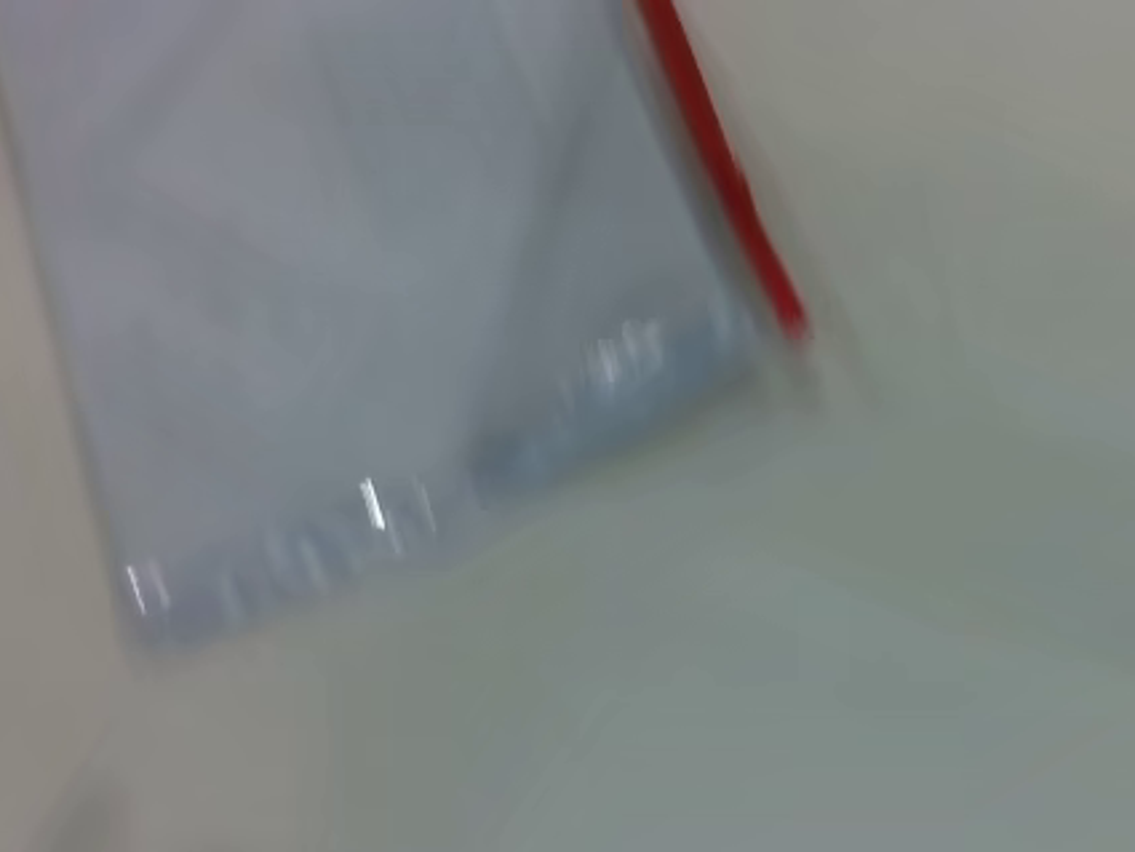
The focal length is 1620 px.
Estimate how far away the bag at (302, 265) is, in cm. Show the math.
Real size ≈ 23.7 cm
Endpoints: (55, 326), (729, 160)
Apparent size = √((729 − 55)² + (326 − 160)²) = 694 px
Depth = focal length × real size ÷ apparent size = 1620 × 23.7 ÷ 694 = 55.3 cm
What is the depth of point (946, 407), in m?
0.511
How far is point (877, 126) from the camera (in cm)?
54.9
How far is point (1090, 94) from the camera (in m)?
0.544
